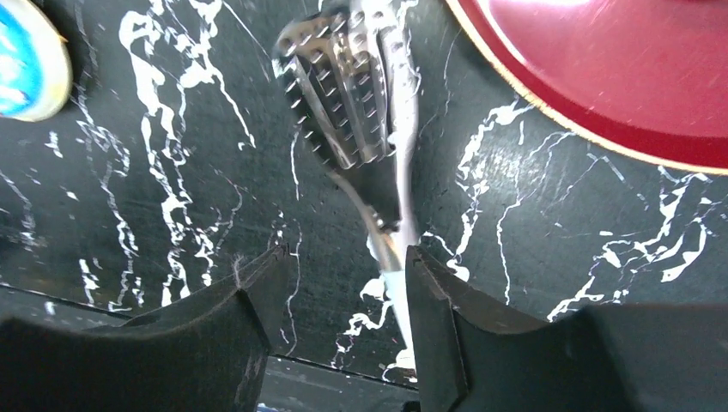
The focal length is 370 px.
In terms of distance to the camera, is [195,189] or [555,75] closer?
[555,75]

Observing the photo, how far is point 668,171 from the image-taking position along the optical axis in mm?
182

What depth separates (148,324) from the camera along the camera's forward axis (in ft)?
0.23

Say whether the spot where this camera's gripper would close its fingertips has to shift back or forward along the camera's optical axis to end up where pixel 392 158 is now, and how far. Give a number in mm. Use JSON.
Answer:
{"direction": "forward", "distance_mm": 52}

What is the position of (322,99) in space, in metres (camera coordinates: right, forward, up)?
(-0.021, 0.182, 0.054)

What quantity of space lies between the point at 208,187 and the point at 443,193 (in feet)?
0.46

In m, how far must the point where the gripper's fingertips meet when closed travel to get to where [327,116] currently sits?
0.07

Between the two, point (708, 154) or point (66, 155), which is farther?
point (66, 155)

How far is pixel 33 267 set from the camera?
282 mm

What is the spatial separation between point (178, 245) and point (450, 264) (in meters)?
0.18

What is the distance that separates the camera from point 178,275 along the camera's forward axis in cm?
26.2

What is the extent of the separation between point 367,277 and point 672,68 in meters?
0.18

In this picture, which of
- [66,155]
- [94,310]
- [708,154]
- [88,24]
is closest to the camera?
[708,154]

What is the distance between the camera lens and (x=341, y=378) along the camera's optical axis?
11.00 inches

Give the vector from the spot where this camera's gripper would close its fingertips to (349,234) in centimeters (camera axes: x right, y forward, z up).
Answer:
(-0.1, 7.6, 0.3)

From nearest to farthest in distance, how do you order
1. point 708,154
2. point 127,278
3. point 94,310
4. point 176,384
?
1. point 176,384
2. point 708,154
3. point 127,278
4. point 94,310

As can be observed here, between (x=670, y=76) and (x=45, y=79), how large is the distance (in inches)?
11.89

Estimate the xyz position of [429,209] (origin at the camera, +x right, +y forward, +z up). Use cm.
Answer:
(3.7, 21.0, 0.0)

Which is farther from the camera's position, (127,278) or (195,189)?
(127,278)

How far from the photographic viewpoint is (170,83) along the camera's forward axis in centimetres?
20.4

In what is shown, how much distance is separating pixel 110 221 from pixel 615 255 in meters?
0.32

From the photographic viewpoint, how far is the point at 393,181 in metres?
0.21

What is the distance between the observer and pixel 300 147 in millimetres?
207

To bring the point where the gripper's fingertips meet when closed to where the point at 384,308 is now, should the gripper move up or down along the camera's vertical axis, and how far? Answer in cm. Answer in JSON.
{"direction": "down", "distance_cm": 4.7}

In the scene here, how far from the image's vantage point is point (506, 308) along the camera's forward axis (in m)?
0.08

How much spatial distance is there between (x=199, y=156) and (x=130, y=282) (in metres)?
0.12

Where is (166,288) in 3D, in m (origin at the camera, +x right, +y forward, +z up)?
(-0.144, 0.269, -0.057)
